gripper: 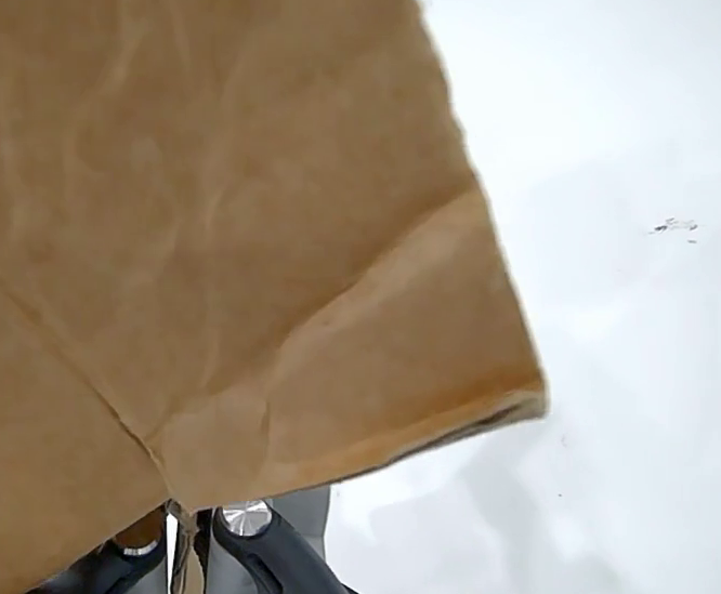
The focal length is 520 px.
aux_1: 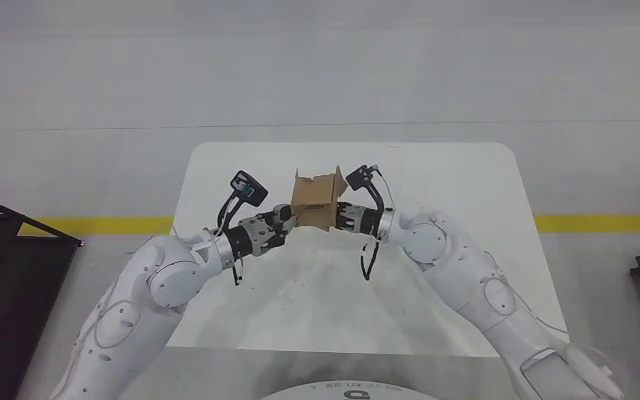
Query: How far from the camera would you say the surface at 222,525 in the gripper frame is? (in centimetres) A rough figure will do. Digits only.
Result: 8
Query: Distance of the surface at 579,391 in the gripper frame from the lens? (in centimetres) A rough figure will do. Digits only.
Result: 22
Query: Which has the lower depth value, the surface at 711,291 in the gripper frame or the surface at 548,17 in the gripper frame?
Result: surface at 711,291 in the gripper frame
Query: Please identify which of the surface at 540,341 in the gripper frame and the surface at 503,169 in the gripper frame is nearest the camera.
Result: surface at 540,341 in the gripper frame
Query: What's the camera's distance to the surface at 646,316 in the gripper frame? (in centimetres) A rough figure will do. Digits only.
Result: 23
